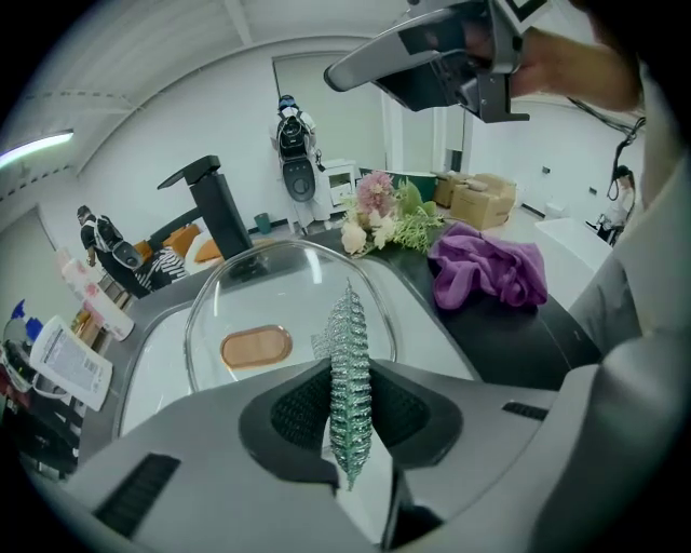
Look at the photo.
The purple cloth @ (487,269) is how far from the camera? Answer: 0.156 metres.
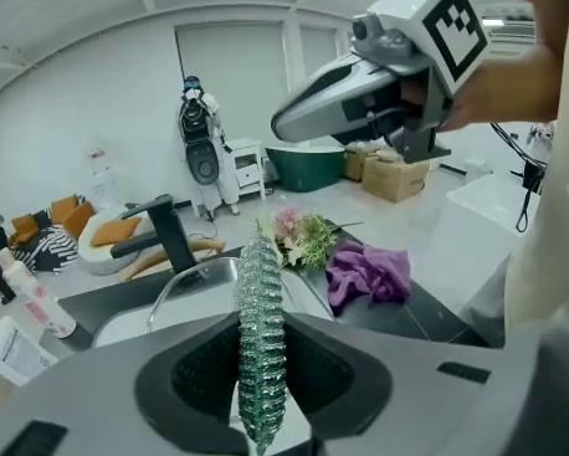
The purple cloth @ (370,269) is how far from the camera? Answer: 0.328 metres.
